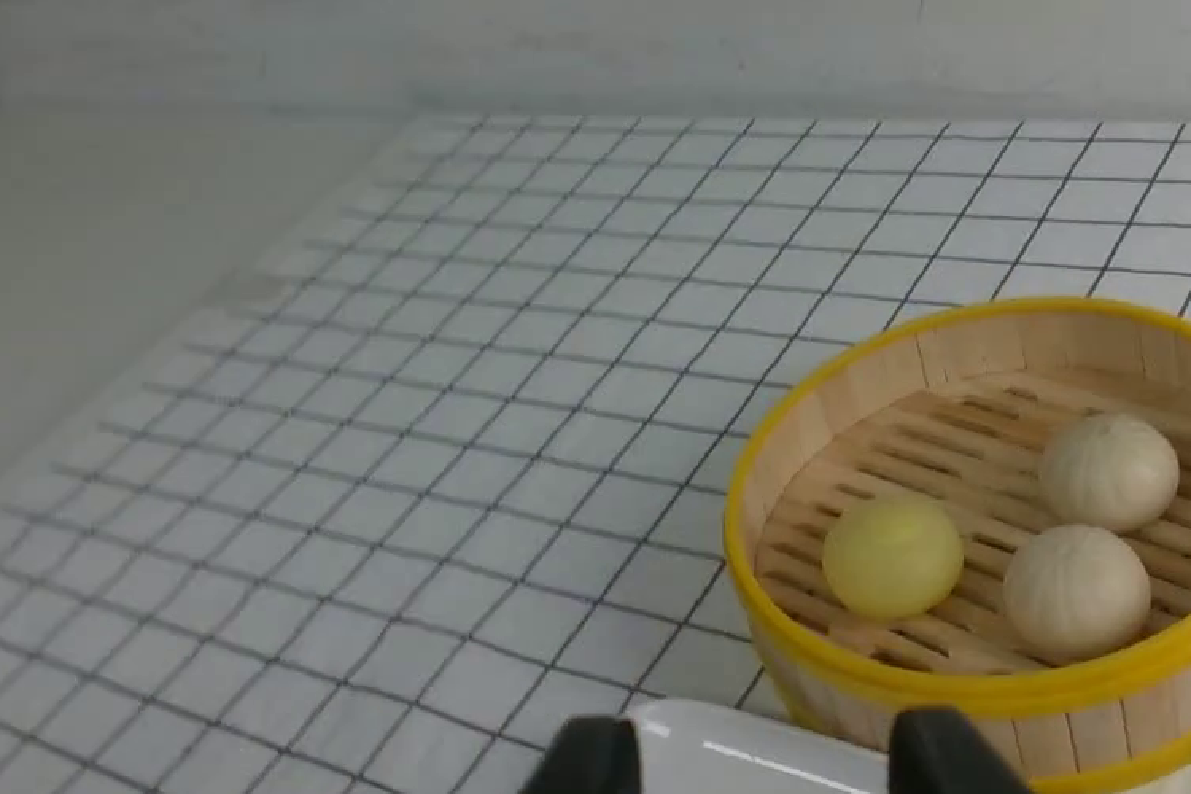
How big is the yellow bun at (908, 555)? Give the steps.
Physical size ≈ 5.4 cm
Opposite edges: (822, 566), (961, 549)
Apparent size = √((961 - 822)² + (566 - 549)²) = 140 px
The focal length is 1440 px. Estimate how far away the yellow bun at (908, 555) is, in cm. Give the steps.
Distance from the camera = focal length · physical size / apparent size = 1440 · 5.4 / 140 = 55.5 cm
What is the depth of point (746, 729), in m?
0.557
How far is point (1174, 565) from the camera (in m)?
0.552
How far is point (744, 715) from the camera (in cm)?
55.9
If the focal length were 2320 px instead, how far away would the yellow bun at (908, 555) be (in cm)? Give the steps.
Distance from the camera = focal length · physical size / apparent size = 2320 · 5.4 / 140 = 89.5 cm
